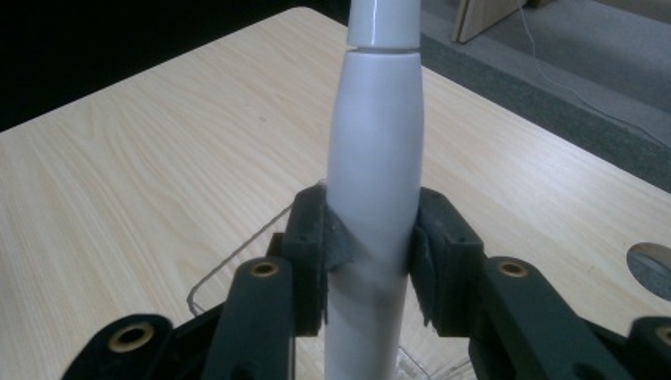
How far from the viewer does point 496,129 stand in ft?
1.19

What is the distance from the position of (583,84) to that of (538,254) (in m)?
1.44

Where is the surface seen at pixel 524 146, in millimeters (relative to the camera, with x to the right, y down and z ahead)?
(192, -44, 346)

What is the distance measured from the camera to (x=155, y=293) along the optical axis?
26.2 centimetres

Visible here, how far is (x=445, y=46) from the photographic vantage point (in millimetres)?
1542

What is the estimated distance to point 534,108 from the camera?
128.7 cm

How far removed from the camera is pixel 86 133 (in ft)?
1.22

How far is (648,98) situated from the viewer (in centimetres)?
130.2

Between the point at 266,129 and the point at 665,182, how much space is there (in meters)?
1.32

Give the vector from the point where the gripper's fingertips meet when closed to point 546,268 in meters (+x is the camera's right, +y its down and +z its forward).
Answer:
(0.157, 0.055, 0.155)

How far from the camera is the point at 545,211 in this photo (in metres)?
0.30

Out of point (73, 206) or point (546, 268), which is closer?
point (546, 268)

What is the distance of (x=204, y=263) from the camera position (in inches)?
10.86

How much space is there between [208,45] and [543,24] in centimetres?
175.3

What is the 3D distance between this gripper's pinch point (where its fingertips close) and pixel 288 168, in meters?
0.23

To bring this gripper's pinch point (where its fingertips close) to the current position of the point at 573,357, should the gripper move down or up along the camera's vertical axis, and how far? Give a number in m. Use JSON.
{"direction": "down", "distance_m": 0.017}

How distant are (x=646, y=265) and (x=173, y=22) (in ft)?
2.14

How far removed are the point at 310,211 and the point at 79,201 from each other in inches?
12.79

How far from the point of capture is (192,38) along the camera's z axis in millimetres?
562

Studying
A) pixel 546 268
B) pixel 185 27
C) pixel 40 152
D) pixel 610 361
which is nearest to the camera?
pixel 610 361

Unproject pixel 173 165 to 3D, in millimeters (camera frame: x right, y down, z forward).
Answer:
(-160, -24, 341)

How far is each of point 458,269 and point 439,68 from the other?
1.53 metres

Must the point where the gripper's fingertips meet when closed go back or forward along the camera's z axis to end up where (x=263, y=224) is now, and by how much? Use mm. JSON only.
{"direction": "forward", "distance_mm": 185}

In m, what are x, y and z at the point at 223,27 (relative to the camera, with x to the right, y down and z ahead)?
(-0.190, -0.277, 0.586)

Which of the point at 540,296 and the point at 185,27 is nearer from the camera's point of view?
the point at 540,296

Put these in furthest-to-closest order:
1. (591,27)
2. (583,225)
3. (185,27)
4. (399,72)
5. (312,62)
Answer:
(591,27), (185,27), (312,62), (583,225), (399,72)

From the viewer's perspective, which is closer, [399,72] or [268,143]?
[399,72]
